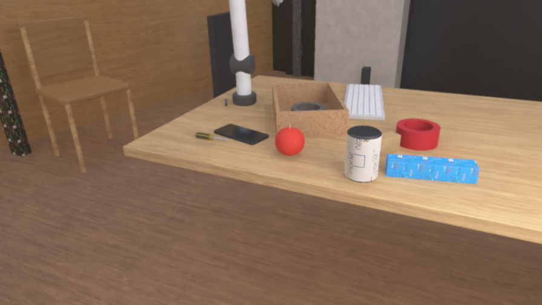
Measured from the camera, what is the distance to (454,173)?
2.802 ft

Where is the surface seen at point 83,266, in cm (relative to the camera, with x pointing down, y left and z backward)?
(47.3, 77.9, -163.4)

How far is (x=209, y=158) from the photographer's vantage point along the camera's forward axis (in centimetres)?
99.6

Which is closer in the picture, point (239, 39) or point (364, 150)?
point (364, 150)

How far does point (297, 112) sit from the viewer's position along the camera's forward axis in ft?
3.531

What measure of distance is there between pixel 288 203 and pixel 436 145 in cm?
110.3

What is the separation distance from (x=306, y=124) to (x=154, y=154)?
41.9 cm

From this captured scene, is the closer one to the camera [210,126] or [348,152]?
[348,152]

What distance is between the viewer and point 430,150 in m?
1.010

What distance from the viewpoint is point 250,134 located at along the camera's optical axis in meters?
1.117

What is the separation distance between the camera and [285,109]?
1.323 m

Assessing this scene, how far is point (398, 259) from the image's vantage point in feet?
5.358

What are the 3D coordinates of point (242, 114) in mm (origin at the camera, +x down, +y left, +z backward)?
(-127, 95, -1297)

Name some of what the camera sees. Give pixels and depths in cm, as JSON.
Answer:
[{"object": "can", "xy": [362, 153], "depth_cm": 83.5}, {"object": "keyboard", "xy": [365, 102], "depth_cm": 132.5}, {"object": "box", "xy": [389, 143], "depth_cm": 98.7}]

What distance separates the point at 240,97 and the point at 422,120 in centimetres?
59.8

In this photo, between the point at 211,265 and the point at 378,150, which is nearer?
the point at 378,150

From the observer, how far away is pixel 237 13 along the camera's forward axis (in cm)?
123.6

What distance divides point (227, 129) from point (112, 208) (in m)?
1.173
